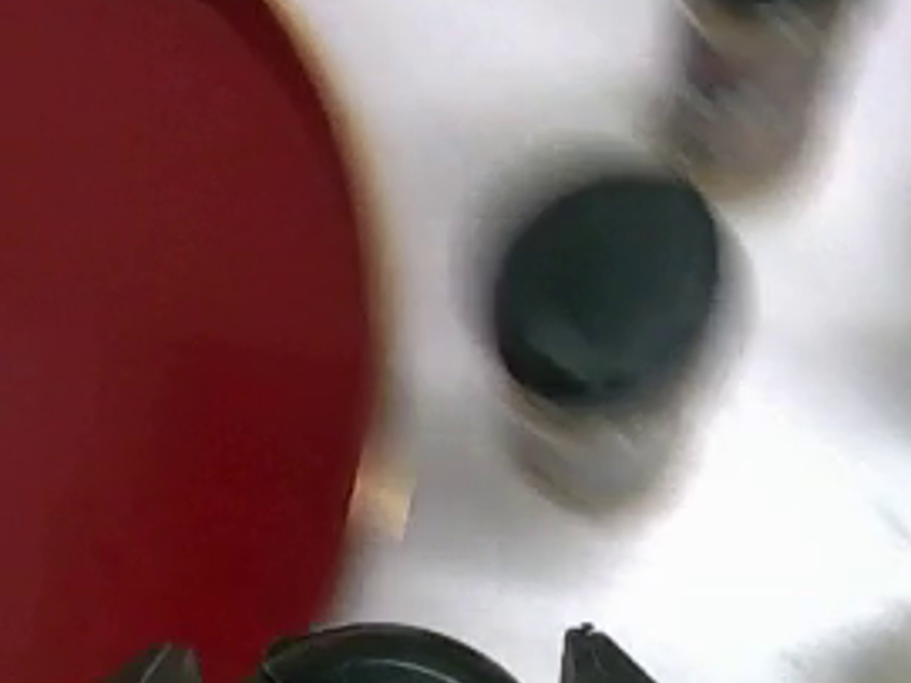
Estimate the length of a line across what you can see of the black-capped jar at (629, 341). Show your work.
Physical size ≈ 3.4 cm
Endpoints: (493, 302), (709, 364)
Size in the image = √((709 − 493)² + (364 − 302)²) = 225 px
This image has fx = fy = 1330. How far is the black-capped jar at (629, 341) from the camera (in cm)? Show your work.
Depth = focal length × physical size / size in the image = 1330 × 3.4 / 225 = 20.1 cm
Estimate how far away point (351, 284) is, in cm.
31.5
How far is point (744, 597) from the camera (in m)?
0.294
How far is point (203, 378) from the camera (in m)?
0.318
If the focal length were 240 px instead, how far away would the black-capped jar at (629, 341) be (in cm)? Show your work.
Depth = focal length × physical size / size in the image = 240 × 3.4 / 225 = 3.6 cm
